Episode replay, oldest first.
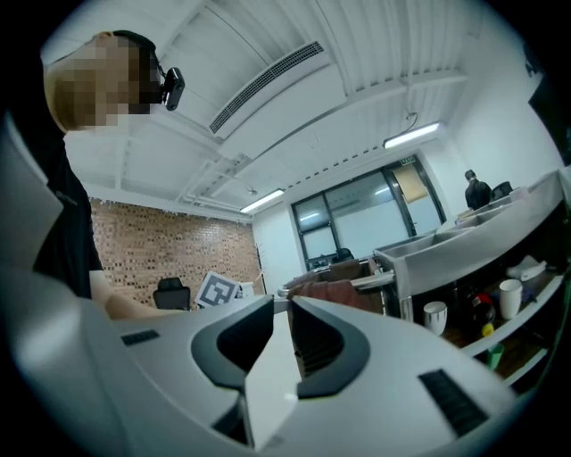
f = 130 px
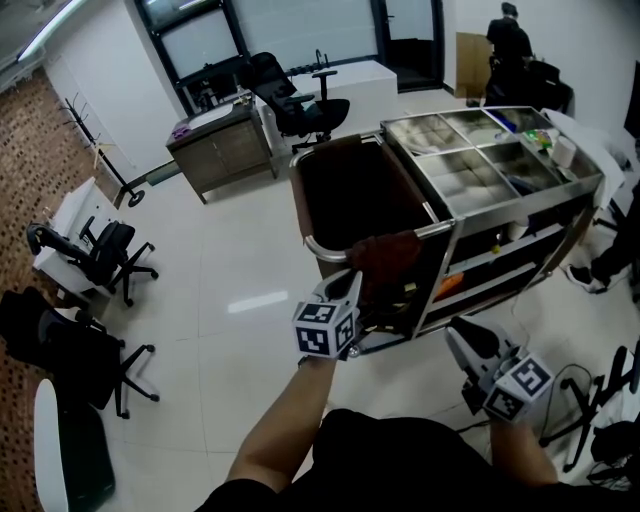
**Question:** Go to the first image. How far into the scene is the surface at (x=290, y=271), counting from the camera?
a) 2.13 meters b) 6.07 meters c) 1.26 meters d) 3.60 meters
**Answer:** d) 3.60 meters

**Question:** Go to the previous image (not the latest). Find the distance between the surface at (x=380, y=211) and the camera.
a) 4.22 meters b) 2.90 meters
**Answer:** b) 2.90 meters

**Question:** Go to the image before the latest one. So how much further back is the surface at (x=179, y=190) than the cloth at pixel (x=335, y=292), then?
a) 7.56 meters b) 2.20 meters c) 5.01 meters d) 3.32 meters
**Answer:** b) 2.20 meters

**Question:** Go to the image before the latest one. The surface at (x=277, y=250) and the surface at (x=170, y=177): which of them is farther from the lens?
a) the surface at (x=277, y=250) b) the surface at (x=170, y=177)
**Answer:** a) the surface at (x=277, y=250)

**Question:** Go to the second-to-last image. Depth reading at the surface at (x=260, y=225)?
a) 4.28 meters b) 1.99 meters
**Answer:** a) 4.28 meters

